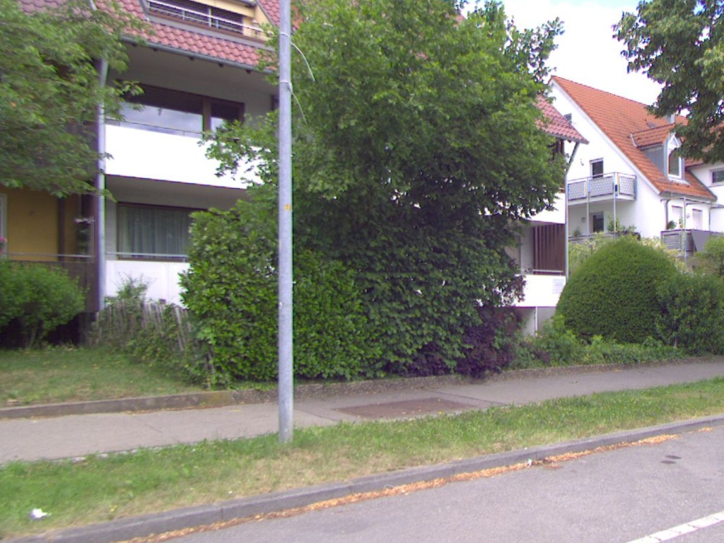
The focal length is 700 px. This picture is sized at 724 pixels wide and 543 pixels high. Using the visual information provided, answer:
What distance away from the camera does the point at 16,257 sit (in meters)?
16.4

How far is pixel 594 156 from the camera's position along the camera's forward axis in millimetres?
34363

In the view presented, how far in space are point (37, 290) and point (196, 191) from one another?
528 cm

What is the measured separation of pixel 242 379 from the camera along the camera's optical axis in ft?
31.4

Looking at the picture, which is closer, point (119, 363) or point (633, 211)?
point (119, 363)

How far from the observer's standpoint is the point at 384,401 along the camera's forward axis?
948 centimetres

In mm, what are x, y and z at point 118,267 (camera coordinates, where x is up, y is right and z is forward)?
(63, -5056, 15931)

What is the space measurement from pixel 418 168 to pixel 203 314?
3657mm

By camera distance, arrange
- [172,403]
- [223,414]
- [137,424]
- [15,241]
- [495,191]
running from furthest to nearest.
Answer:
[15,241] > [495,191] > [172,403] > [223,414] > [137,424]

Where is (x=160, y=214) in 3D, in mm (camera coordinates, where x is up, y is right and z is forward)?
(1335, -4854, 18393)

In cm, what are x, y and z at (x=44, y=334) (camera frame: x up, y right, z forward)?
(-135, -681, 1669)

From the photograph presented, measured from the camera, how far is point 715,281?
1475cm

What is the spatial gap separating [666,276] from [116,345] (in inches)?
455

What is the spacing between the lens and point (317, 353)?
1001cm

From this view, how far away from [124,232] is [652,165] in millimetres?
24242

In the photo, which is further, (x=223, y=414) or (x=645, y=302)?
(x=645, y=302)

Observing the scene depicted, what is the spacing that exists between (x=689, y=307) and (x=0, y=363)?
506 inches

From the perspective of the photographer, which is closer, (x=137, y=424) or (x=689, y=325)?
(x=137, y=424)

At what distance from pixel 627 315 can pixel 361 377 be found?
25.2ft

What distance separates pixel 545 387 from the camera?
10661mm

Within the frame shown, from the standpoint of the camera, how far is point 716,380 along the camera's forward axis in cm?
1097

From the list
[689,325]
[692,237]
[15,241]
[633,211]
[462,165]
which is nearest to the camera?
[462,165]

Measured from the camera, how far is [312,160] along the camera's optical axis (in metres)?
9.11
